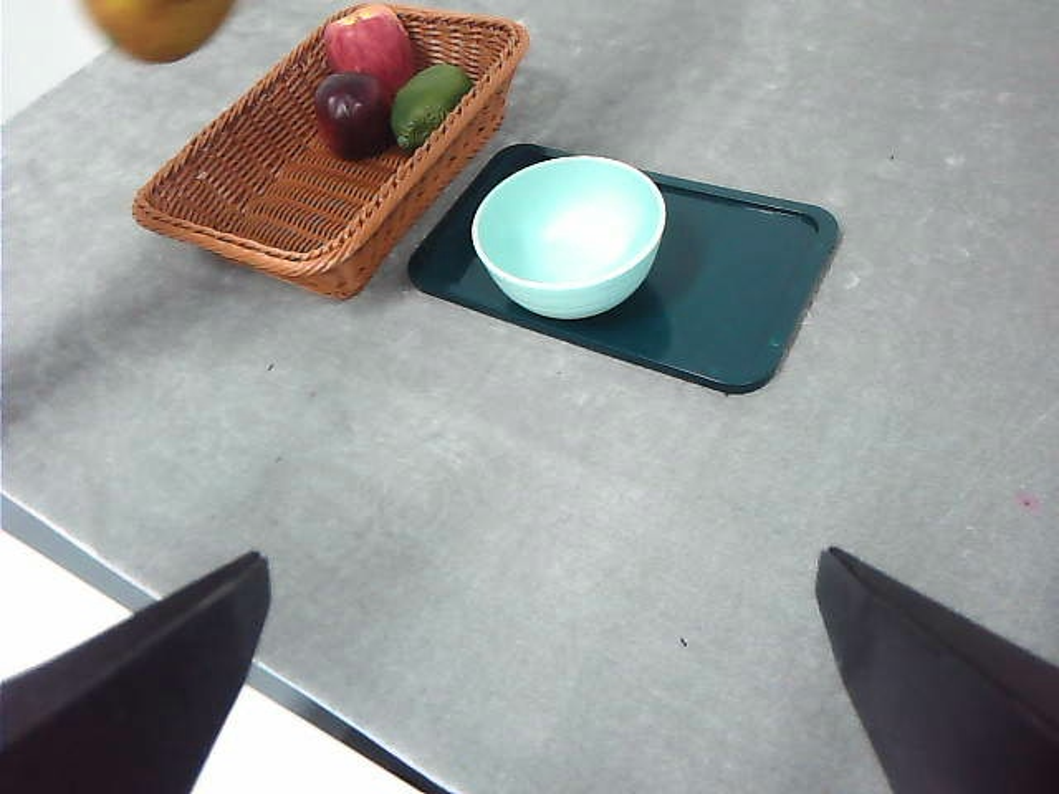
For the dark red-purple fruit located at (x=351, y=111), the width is 0.055 metres.
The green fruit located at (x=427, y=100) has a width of 0.041 metres.
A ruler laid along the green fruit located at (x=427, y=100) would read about 0.073 metres.
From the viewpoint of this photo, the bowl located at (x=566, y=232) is 0.506 metres away.
